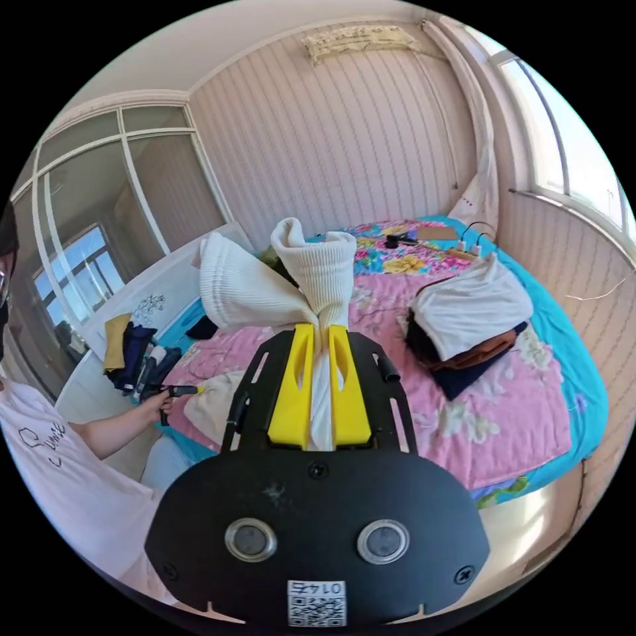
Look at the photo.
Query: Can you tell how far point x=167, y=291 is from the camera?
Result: 133.3 centimeters.
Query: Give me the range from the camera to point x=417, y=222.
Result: 149.8 centimeters.
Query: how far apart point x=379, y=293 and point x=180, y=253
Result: 181.3 centimeters.
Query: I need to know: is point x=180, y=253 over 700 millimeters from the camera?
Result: Yes.
